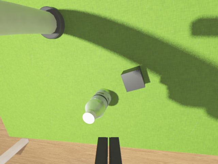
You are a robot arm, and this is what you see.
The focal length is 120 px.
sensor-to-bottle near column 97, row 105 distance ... 31.8 cm
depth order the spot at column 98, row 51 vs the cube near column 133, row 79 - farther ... the spot at column 98, row 51
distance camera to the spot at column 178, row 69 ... 33.6 cm
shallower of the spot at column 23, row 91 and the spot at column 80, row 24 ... the spot at column 80, row 24
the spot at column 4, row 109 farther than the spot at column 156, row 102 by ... 19.8 cm
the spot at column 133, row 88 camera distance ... 33.1 cm
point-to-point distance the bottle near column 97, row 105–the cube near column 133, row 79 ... 11.7 cm
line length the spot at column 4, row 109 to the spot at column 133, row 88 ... 62.1 cm
